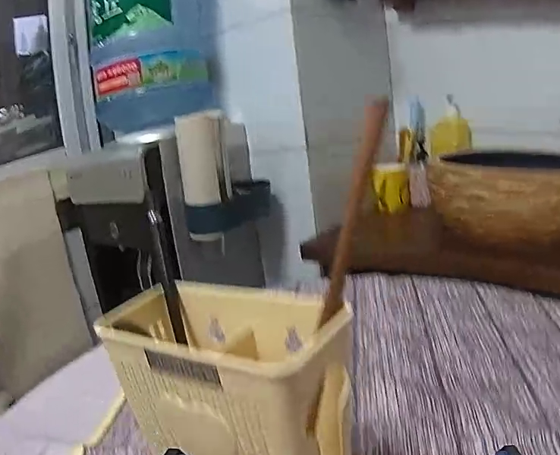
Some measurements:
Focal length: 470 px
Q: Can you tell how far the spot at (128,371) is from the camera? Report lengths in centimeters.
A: 25.3 cm.
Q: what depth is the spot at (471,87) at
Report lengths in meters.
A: 1.065 m.
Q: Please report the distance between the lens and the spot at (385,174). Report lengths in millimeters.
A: 1084 mm.
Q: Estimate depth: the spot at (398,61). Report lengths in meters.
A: 1.171 m.
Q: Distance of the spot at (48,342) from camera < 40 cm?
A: No.
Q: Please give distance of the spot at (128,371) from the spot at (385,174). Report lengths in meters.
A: 0.920 m.
